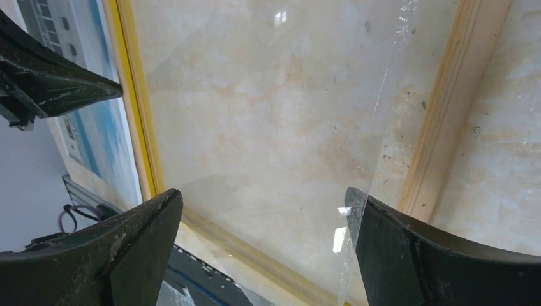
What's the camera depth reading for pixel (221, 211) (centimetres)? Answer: ~32.8 cm
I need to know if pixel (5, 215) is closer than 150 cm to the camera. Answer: yes
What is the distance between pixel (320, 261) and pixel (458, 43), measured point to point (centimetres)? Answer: ~20.3 cm
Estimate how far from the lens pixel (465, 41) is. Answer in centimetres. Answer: ~13.7 cm
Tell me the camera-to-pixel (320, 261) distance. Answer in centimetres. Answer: ~25.8 cm
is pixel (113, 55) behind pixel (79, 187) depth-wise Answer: no
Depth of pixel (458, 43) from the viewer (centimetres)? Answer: ~13.9 cm
